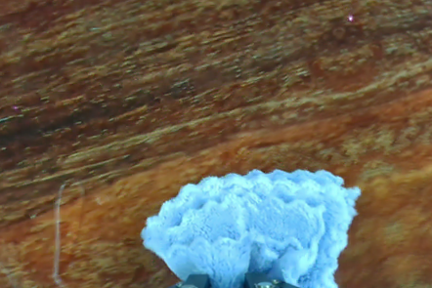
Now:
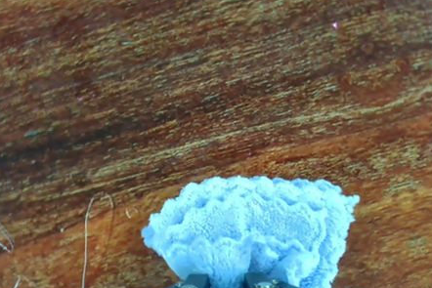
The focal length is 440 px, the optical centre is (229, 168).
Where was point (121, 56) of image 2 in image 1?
[90, 41]
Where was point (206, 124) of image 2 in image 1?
[176, 110]
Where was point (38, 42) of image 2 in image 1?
[8, 28]
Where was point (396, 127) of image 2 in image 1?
[369, 112]
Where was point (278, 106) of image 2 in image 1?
[248, 92]
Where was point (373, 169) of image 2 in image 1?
[346, 155]
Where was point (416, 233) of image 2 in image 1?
[391, 220]
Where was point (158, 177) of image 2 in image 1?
[129, 163]
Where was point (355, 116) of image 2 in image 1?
[327, 102]
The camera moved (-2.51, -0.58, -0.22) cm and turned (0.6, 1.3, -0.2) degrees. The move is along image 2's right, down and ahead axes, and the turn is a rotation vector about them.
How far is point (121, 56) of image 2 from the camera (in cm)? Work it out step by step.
Same point in image 1: (90, 41)
Lens distortion: small
With the camera's turn undone = (90, 41) rotated by (-0.6, -1.3, 0.2) degrees = (80, 45)
Shift in x = 80 − 121 = -41 px
Pixels from centre = 80 − 229 = -149 px
Depth = (focal length × move right − pixels from centre × move ahead) ÷ shift = (440 × (-2.51) − (-149) × (-0.22)) ÷ (-41) = (-1104.4 − 32.78) ÷ (-41) = -1137.18 ÷ (-41) = 27.7 cm
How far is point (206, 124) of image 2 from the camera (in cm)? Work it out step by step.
Same point in image 1: (176, 110)
Lens distortion: small
With the camera's turn undone = (176, 110) rotated by (-0.6, -1.3, 0.2) degrees = (166, 114)
Shift in x = 166 − 206 = -40 px
Pixels from centre = 166 − 229 = -63 px
Depth = (focal length × move right − pixels from centre × move ahead) ÷ shift = (440 × (-2.51) − (-63) × (-0.22)) ÷ (-40) = (-1104.4 − 13.86) ÷ (-40) = -1118.26 ÷ (-40) = 28.0 cm
